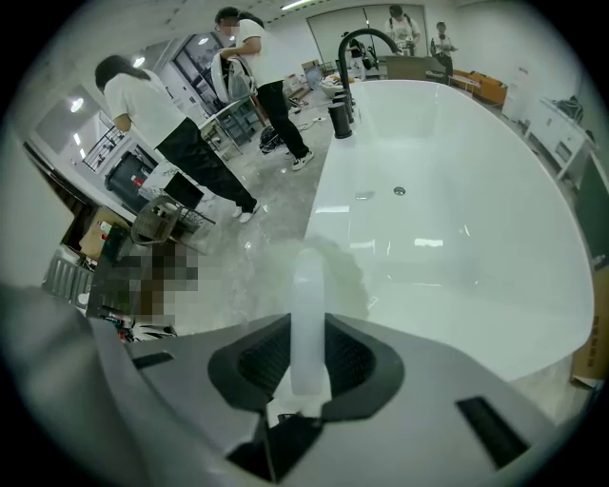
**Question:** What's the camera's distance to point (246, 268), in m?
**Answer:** 0.974 metres

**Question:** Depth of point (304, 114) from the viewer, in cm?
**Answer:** 205.9 centimetres

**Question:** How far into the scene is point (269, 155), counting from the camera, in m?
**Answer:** 1.646 metres

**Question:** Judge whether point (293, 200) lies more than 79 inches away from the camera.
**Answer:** no

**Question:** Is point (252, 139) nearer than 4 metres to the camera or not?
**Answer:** yes

